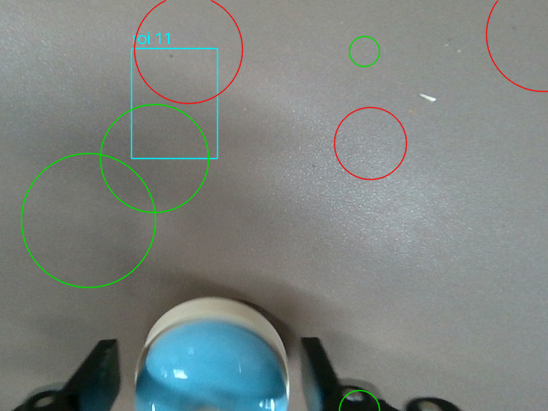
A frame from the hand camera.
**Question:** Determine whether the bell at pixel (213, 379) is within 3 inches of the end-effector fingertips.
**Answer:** Yes.

